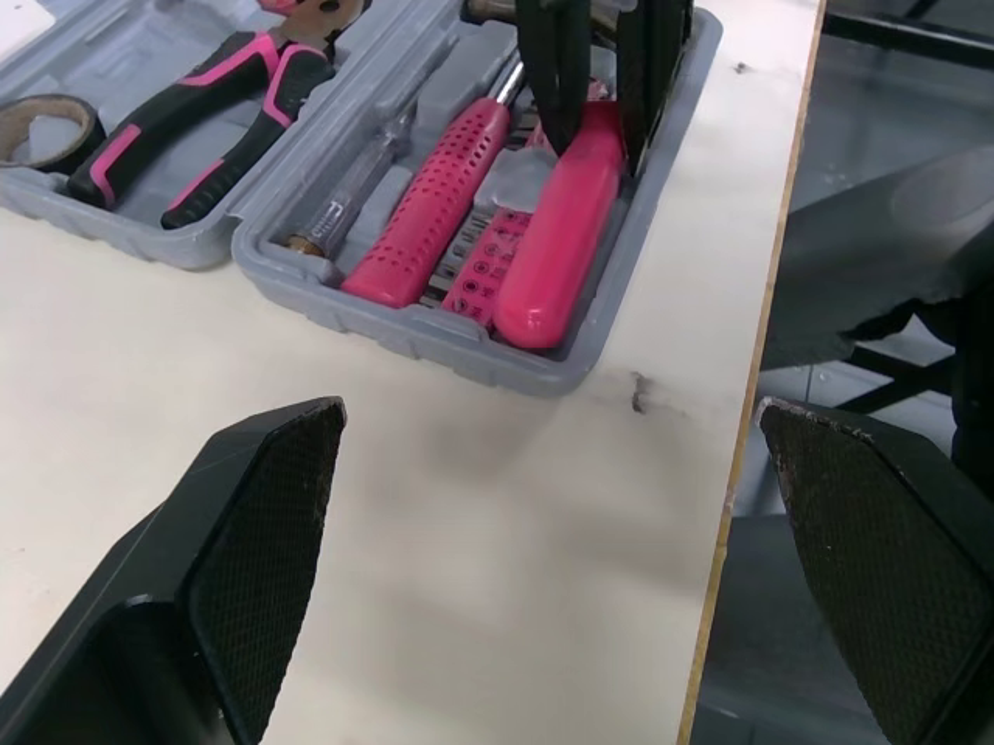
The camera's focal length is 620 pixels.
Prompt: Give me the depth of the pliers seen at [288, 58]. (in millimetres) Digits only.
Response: 243

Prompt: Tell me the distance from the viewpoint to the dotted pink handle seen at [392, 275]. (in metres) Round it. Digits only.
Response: 0.19

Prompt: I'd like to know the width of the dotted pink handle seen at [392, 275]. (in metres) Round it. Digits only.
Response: 0.02

